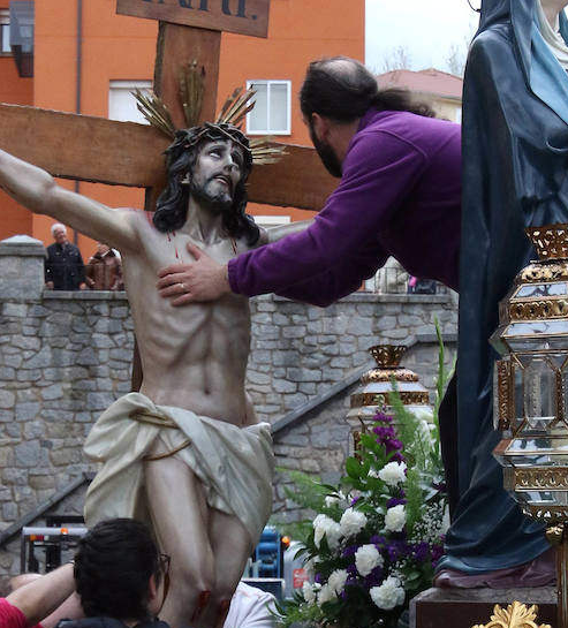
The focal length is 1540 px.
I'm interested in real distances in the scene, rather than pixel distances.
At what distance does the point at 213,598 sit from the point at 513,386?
59.7 inches

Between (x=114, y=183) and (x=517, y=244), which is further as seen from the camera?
(x=114, y=183)

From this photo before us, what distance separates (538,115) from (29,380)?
16.0m

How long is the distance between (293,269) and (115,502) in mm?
856

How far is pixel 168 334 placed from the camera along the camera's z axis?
4335 mm

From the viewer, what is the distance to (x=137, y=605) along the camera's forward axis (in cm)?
319

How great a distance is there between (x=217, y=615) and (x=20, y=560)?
13553 mm

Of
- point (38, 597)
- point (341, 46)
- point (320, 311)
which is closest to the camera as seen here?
point (38, 597)

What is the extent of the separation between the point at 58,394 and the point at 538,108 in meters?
16.0

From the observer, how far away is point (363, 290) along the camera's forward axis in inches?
817

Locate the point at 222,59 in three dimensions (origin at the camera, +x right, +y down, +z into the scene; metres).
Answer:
(-0.93, -3.88, 23.68)

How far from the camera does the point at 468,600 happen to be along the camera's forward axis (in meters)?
3.27

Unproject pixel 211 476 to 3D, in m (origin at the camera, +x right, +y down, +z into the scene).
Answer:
(-0.20, 0.44, 4.19)

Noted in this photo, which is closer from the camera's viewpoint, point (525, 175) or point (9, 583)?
point (525, 175)

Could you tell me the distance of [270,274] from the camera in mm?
3928

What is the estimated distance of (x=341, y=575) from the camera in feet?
13.0

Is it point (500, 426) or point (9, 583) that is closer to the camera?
point (500, 426)

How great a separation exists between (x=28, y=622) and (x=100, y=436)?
0.88 metres

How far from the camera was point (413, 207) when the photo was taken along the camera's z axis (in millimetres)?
3918

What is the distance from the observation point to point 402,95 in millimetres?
4143

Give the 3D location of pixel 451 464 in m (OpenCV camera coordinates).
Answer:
(0.43, 0.39, 3.94)

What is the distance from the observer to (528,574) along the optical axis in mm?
3339

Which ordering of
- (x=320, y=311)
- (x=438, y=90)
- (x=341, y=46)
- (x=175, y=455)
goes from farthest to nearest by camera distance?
(x=438, y=90) > (x=341, y=46) > (x=320, y=311) > (x=175, y=455)
